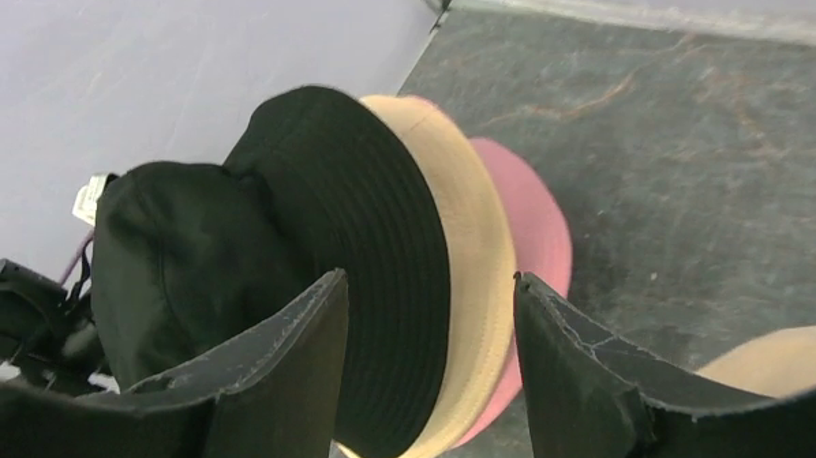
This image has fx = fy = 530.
left/right shift for the beige hat at <453, 169> ... Right by 1.3 cm
Euclidean distance to the pink brim from fingertips ... 23.1 cm
the black hat at <205, 246> approach depth from the gripper tips ... 7.0 cm
the beige hat at <453, 169> along-axis offset from the gripper tips ... 16.2 cm
left/right shift for the black hat at <205, 246> ... Left by 10.7 cm
